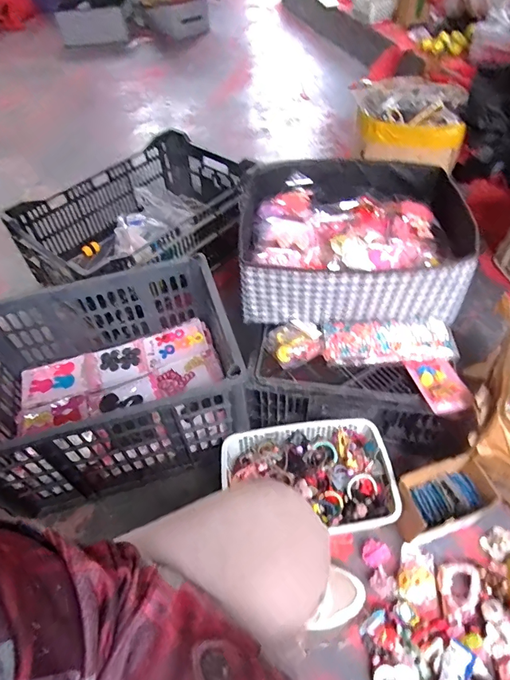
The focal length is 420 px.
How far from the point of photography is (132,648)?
0.817 feet

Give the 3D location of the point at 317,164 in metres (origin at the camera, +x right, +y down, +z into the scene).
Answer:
(0.137, -0.386, 0.927)

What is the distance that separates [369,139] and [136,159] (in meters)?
0.71

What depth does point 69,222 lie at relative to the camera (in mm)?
1244

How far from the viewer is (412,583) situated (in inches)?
27.63

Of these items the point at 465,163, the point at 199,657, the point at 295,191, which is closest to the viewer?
the point at 199,657

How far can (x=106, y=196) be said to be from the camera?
4.204 feet

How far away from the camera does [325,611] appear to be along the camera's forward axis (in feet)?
2.17

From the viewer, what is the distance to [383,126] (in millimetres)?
1240

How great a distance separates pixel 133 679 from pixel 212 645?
1.85 inches

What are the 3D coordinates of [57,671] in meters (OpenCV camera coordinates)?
(-0.099, 0.165, 0.211)

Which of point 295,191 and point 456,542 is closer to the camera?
point 456,542

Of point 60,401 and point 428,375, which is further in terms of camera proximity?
point 60,401

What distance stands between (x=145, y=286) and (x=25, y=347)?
297 millimetres

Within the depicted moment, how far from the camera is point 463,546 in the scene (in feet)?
2.47

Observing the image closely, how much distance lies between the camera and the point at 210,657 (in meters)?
0.25

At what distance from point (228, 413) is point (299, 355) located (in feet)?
0.54

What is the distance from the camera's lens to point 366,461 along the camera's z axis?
782 mm

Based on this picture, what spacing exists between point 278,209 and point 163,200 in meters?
0.57

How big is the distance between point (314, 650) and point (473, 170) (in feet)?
4.76

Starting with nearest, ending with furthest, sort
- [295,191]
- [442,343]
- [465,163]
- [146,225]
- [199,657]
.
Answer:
[199,657] < [442,343] < [295,191] < [146,225] < [465,163]

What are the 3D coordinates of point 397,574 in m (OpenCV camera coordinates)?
(0.245, 0.401, 0.722)

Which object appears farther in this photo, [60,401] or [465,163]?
[465,163]
